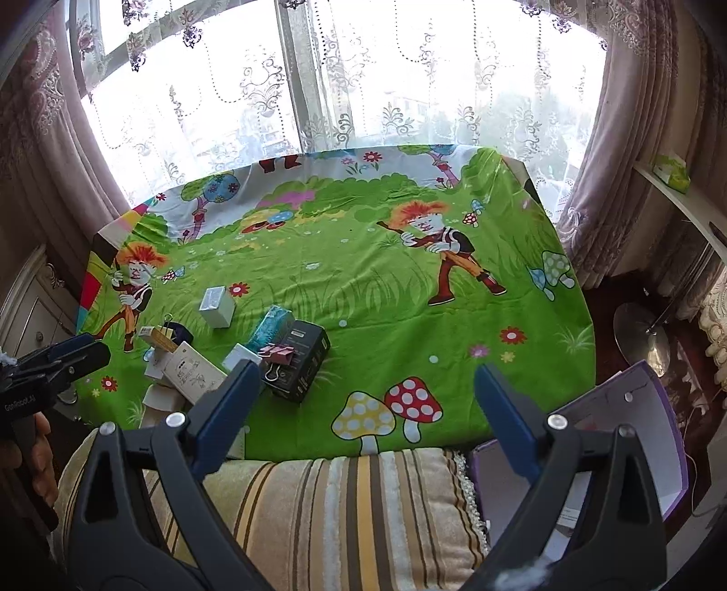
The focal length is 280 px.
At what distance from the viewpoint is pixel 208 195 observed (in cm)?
59.6

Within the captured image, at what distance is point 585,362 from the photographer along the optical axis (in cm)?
26.4

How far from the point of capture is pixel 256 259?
0.458 m

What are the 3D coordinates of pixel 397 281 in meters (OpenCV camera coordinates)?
(0.041, -0.002, 0.392)

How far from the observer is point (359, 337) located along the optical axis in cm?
33.4

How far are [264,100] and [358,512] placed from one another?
0.821 meters

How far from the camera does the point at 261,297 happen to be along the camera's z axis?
0.396 metres

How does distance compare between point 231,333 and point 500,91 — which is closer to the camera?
point 231,333

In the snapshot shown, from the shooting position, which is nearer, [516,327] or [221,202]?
[516,327]

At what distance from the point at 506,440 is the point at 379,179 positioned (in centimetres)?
58.8

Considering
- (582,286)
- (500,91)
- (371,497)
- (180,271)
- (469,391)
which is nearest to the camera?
(371,497)

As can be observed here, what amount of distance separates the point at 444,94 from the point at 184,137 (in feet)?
2.301

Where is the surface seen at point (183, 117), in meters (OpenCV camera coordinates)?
(-0.488, -0.436, 0.524)

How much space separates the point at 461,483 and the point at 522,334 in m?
0.198

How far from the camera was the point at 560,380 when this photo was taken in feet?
0.847

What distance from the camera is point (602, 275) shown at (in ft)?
2.914

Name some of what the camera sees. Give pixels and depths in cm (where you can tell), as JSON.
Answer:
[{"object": "purple-rimmed white box", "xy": [657, 444]}, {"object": "lamp stand", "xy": [643, 332]}, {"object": "white shelf", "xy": [682, 205]}, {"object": "striped cushion", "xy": [341, 514], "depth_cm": 14.7}, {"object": "black box", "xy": [302, 359], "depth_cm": 27.6}]

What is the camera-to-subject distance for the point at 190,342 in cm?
34.1
